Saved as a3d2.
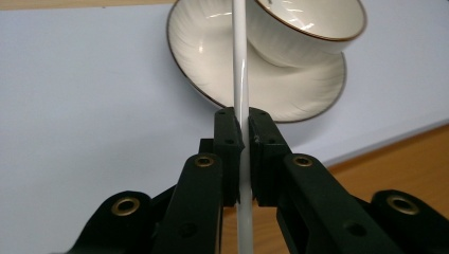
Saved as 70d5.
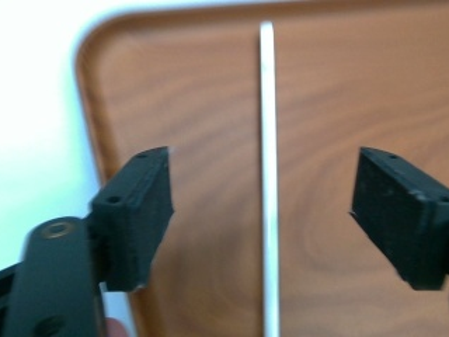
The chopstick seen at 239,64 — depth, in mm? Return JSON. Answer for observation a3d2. {"result_mm": 102}
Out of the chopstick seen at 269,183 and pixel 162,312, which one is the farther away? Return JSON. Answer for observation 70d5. {"result": "chopstick seen at 269,183"}
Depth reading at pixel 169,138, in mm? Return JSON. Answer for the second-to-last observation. {"result_mm": 183}
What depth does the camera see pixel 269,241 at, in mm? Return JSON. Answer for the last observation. {"result_mm": 125}
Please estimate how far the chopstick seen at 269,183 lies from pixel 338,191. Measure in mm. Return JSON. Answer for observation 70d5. {"result_mm": 35}
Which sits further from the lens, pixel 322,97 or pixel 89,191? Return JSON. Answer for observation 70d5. {"result": "pixel 322,97"}
